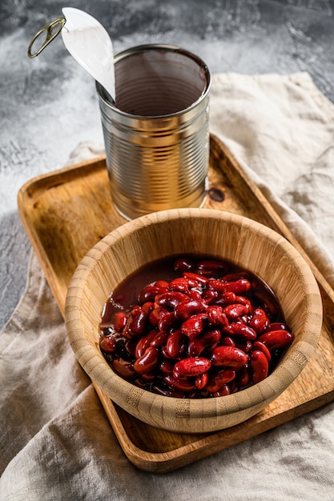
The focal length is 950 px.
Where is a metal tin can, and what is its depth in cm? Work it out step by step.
Location: (157, 129)
Edges: (154, 210), (160, 46)
Span in the image = √((160 − 154)² + (210 − 46)²) = 164 px
Actual span ≈ 11.4 cm
Distance = focal length × actual span ÷ span in the image = 950 × 11.4 ÷ 164 = 66.0 cm
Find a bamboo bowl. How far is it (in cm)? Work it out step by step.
Location: (192, 240)
Edges: (65, 312), (319, 305)
Span in the image = √((319 − 65)² + (312 − 305)²) = 254 px
Actual span ≈ 15.7 cm
Distance = focal length × actual span ÷ span in the image = 950 × 15.7 ÷ 254 = 58.7 cm
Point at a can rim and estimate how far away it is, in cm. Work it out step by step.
Location: (158, 47)
Edges: (97, 92), (208, 68)
Span in the image = √((208 − 97)² + (92 − 68)²) = 114 px
Actual span ≈ 7.7 cm
Distance = focal length × actual span ÷ span in the image = 950 × 7.7 ÷ 114 = 64.2 cm
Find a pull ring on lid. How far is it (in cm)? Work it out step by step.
Location: (50, 35)
Edges: (28, 56), (63, 18)
Span in the image = √((63 − 28)² + (56 − 18)²) = 52 px
Actual span ≈ 3.3 cm
Distance = focal length × actual span ÷ span in the image = 950 × 3.3 ÷ 52 = 60.3 cm
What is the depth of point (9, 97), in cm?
87.4
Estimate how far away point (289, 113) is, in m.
0.789
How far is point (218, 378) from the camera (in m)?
0.544
